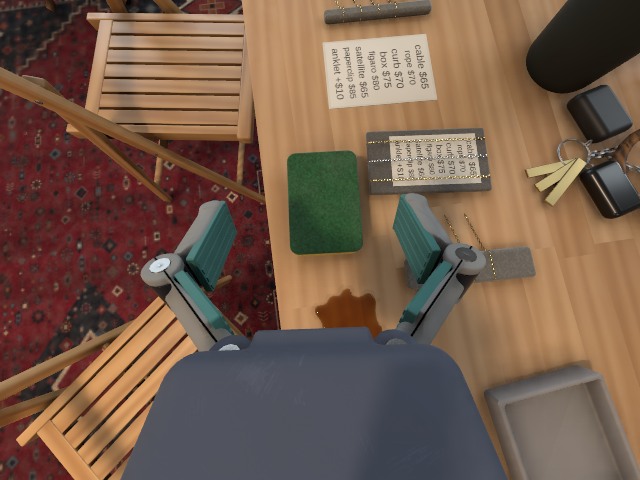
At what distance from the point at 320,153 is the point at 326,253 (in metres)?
0.093

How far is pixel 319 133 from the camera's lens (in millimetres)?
249

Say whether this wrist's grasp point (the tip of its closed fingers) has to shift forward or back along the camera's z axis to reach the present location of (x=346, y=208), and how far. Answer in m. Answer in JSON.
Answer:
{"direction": "forward", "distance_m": 0.069}

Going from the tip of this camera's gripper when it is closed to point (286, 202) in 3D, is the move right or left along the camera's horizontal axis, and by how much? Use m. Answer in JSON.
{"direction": "left", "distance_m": 0.031}

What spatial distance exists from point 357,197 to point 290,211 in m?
0.061

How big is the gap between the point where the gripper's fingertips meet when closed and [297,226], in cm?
6.9

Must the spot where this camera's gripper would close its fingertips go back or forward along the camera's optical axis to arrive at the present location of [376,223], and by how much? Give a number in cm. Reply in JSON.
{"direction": "forward", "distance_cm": 10.0}

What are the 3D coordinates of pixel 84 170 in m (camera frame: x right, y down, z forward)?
(-1.074, -0.317, 1.044)

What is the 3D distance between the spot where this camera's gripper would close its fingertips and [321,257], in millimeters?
101

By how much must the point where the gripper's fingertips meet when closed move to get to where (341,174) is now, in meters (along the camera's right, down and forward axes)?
(0.023, -0.044, 0.074)

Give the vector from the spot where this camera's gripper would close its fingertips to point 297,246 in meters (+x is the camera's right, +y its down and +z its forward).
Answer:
(-0.016, 0.021, 0.065)

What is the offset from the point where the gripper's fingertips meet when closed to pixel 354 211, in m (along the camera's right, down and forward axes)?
(0.034, -0.010, 0.069)

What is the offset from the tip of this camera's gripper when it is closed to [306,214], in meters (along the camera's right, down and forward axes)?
(-0.008, -0.007, 0.069)

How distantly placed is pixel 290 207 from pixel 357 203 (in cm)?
6.0

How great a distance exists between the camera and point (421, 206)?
116mm

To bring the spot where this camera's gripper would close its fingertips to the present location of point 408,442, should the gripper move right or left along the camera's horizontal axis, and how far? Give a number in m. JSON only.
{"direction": "right", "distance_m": 0.020}

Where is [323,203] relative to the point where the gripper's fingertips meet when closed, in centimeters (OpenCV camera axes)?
(0.7, -1.7, 7.0)

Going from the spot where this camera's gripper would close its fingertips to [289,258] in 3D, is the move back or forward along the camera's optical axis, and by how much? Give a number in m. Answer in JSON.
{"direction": "forward", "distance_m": 0.096}

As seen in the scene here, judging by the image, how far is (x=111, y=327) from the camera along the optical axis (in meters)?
0.950

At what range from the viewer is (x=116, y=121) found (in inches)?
22.40
